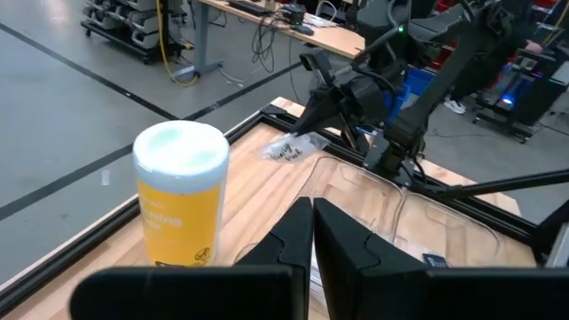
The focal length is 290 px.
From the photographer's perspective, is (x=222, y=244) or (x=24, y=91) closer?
(x=222, y=244)

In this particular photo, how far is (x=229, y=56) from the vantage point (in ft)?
11.21

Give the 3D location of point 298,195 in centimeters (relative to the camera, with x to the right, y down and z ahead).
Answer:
(2.5, 7.0, 62.0)

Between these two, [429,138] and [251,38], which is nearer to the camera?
[429,138]

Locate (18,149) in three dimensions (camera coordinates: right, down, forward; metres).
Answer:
(-1.535, -0.073, 1.627)

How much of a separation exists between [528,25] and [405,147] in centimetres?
392.8

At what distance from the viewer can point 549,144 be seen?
11.677 feet

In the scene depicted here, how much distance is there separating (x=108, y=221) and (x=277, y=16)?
2.05 meters

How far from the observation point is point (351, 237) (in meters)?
0.07

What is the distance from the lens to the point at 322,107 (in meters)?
0.43

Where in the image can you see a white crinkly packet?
(283, 150)

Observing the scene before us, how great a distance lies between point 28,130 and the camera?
5.774ft

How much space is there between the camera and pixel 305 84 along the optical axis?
328.6 cm

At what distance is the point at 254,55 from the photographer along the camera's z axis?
3.60 m

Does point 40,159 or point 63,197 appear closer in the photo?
point 63,197

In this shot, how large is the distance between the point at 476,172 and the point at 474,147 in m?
0.56

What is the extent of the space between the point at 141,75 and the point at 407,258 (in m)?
3.00

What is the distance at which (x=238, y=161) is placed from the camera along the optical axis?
66.2cm
